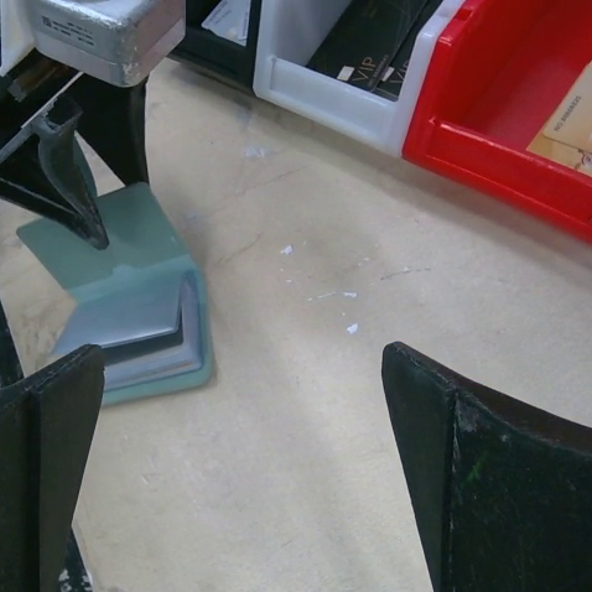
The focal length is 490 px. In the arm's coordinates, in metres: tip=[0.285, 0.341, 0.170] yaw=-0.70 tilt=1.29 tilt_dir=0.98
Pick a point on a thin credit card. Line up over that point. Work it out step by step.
Thin credit card: at (367, 37)
Spot straight below the gripper: (340, 419)
Offset right in the image ≈ 0.045 m
Offset up in the image ≈ 0.255 m
Image right, in the arm's axes = (cos(yaw), sin(yaw)) = (cos(-0.70), sin(-0.70)) = (0.765, -0.644)
Image up, in the arm's axes = (-sin(yaw), cos(yaw)) = (0.644, 0.765)
Move = offset right * image right + offset up * image up = 0.045 * (0.765, -0.644) + 0.255 * (0.644, 0.765) = (0.199, 0.166) m
Goal = tip + move = (0.285, 0.341) + (0.199, 0.166) = (0.484, 0.507) m
Distance to move = sqrt(0.199^2 + 0.166^2) = 0.259 m
Lined up before moving (within 0.02 m)? 0.259 >= 0.02, so no
